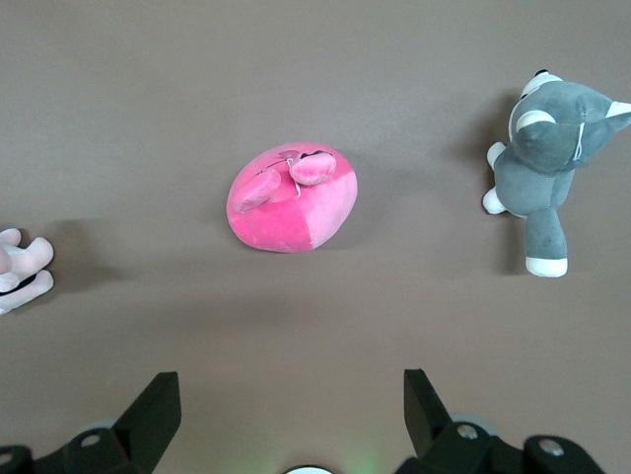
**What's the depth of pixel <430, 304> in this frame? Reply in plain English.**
In camera coordinates, pixel <430, 304> has a depth of 63.7 cm.

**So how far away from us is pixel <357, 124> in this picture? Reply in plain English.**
Looking through the camera, pixel <357, 124> is about 59.7 cm away.

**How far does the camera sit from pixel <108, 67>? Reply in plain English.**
The estimated depth of pixel <108, 67> from the camera is 58.6 cm.

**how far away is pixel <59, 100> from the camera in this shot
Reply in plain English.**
The camera sees pixel <59, 100> at a depth of 59.3 cm.

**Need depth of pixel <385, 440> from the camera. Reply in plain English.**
The camera is separated from pixel <385, 440> by 67.1 cm.

